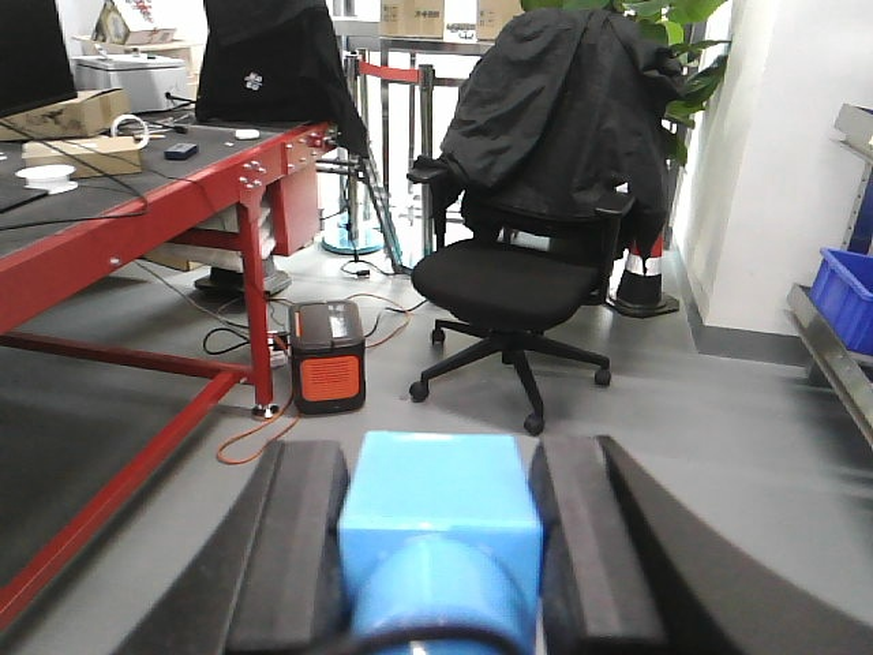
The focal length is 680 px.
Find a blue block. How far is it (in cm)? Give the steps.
Pixel: (438, 511)
Opposite edges: (338, 527), (542, 545)
Span in the image = √((542 − 338)² + (545 − 527)²) = 205 px
True span ≈ 2.7 cm
Distance from the camera = focal length × true span / span in the image = 680 × 2.7 / 205 = 9.0 cm
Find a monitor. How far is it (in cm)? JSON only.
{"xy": [34, 62], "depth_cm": 136.3}
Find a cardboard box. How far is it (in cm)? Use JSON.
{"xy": [86, 115], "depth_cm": 171.2}
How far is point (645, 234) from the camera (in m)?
2.023
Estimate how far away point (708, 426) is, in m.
2.013
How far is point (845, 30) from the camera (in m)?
1.864
